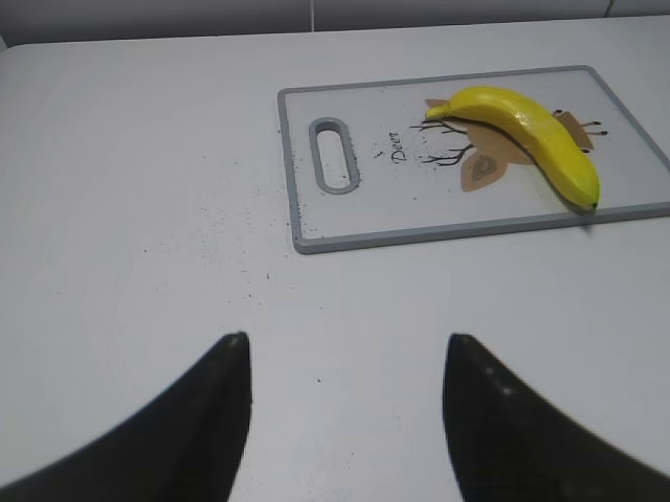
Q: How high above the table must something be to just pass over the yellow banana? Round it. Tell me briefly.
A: It reaches 4 cm.
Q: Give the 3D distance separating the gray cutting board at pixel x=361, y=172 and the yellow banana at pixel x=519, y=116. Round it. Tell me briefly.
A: Best guess: 16 cm.
